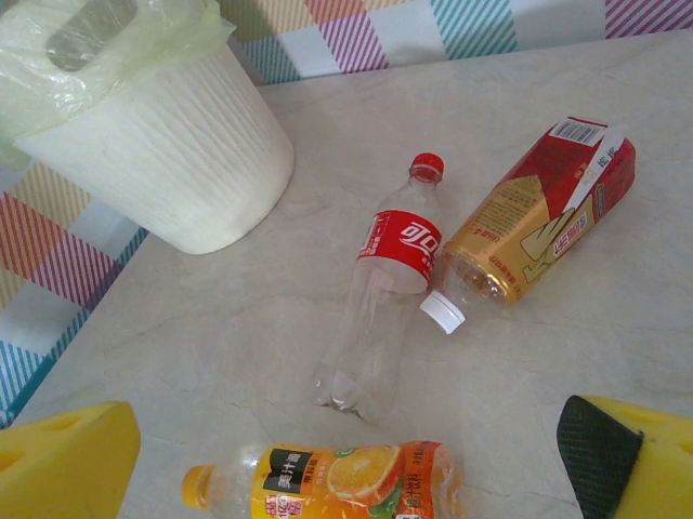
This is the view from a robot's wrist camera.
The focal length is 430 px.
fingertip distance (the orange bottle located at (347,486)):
186 millimetres
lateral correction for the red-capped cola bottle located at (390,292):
35 millimetres right
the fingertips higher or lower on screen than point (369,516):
higher
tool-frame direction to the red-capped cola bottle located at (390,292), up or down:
down
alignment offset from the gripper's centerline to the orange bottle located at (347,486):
1 millimetre right, then 158 millimetres down
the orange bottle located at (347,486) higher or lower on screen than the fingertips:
lower
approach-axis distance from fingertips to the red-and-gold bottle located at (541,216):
201 millimetres
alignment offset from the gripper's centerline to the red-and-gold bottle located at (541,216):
132 millimetres right, then 27 millimetres down
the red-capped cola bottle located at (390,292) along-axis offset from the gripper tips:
214 millimetres
